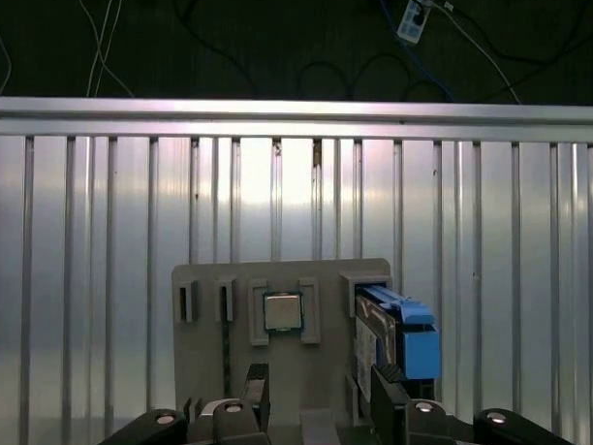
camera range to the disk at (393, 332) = 8.6 in
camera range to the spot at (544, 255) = 15.0 in
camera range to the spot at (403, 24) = 49.4 in
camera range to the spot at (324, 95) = 48.8 in
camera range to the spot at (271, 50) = 48.8 in
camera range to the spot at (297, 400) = 14.1 in
